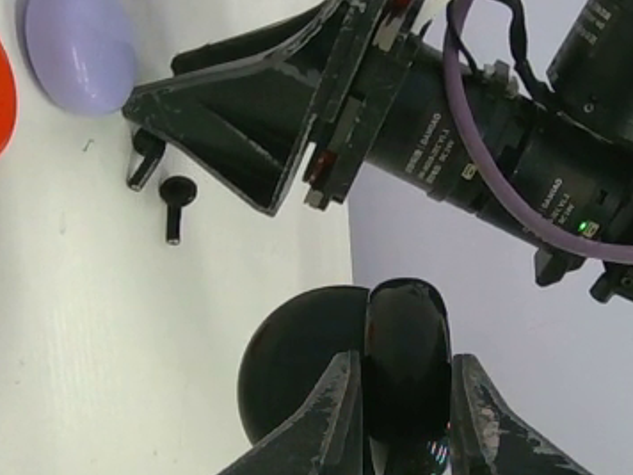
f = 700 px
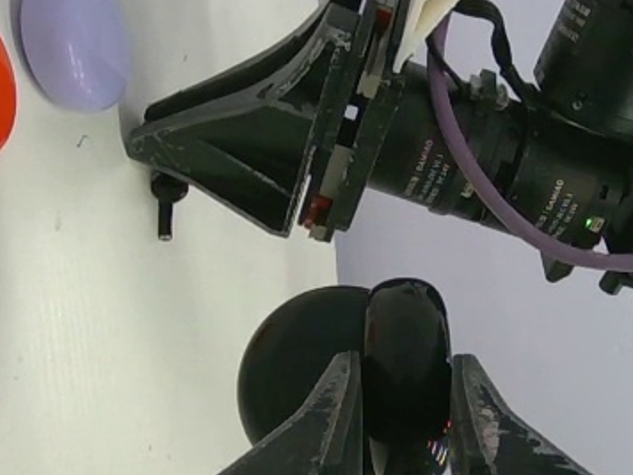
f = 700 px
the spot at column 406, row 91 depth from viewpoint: 27.7 cm.
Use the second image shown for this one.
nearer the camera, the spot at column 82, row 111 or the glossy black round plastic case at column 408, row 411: The glossy black round plastic case at column 408, row 411.
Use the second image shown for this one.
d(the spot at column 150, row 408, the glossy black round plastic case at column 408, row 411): 21.2 cm.
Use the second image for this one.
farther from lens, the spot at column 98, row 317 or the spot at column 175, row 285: The spot at column 175, row 285.
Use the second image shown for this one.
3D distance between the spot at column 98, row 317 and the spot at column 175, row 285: 7.5 cm.
